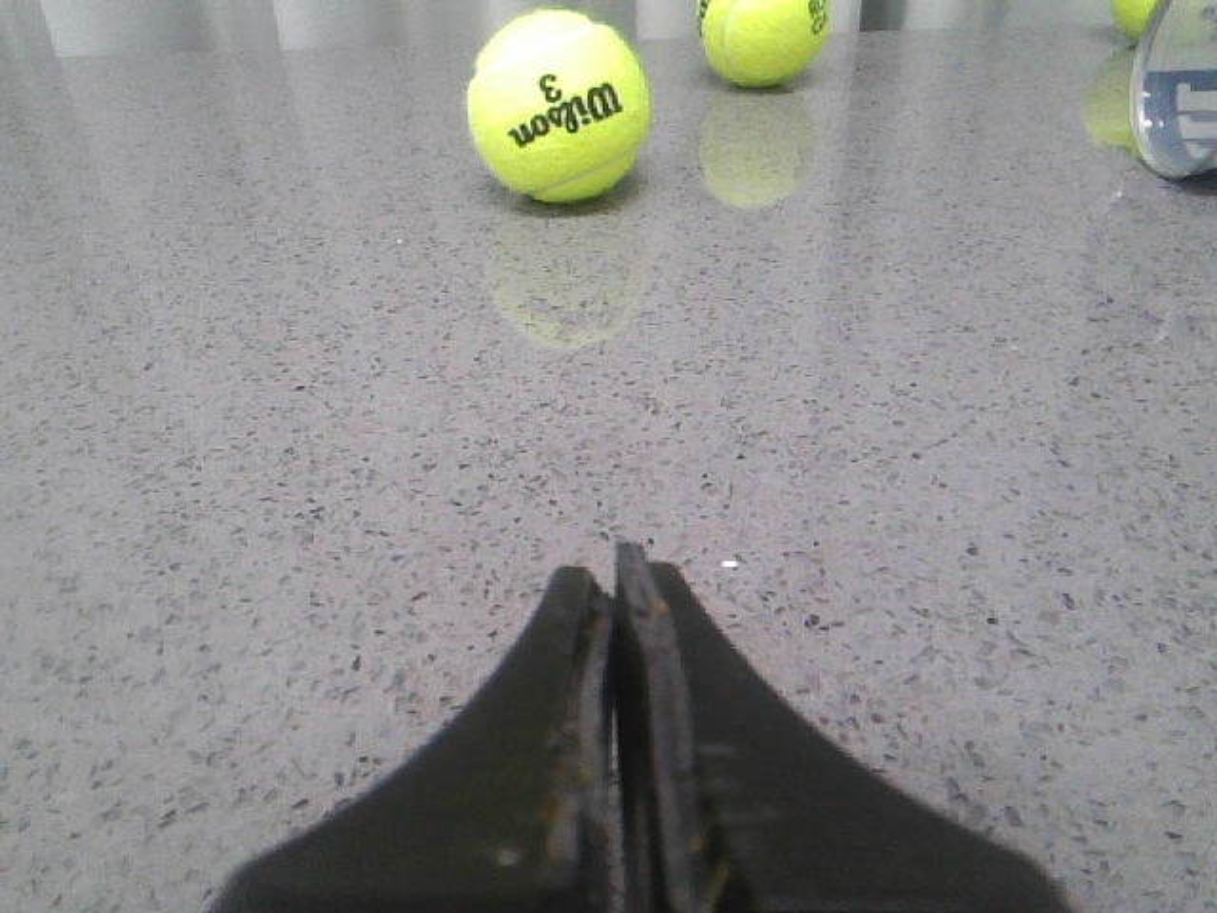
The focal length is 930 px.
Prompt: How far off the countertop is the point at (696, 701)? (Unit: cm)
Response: around 6.9 centimeters

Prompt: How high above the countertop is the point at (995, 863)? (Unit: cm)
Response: around 7.8 centimeters

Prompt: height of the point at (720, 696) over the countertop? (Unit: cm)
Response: around 6.9 centimeters

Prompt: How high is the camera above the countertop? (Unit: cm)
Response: around 13.5 centimeters

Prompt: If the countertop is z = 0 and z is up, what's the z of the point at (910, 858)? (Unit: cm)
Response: around 7.8 centimeters

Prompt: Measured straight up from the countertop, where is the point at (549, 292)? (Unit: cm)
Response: around 0.0 centimeters

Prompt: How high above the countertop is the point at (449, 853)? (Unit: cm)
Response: around 8.0 centimeters

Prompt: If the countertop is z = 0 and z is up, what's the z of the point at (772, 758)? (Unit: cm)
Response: around 7.3 centimeters

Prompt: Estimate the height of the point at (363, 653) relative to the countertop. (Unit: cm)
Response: around 0.0 centimeters

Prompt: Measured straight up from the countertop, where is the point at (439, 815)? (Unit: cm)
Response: around 7.7 centimeters

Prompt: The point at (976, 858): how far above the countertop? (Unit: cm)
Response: around 7.7 centimeters

